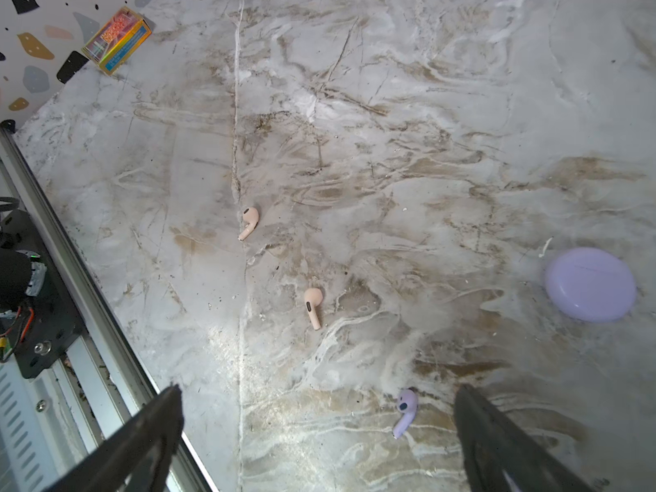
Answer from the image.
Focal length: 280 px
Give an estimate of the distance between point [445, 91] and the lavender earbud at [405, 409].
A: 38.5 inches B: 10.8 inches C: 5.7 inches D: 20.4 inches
B
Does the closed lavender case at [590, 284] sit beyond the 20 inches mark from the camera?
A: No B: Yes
A
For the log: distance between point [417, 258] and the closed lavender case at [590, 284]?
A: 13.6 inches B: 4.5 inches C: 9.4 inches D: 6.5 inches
B
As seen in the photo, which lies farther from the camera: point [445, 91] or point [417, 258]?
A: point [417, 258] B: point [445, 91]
B
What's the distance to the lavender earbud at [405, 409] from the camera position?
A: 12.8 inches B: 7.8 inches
B
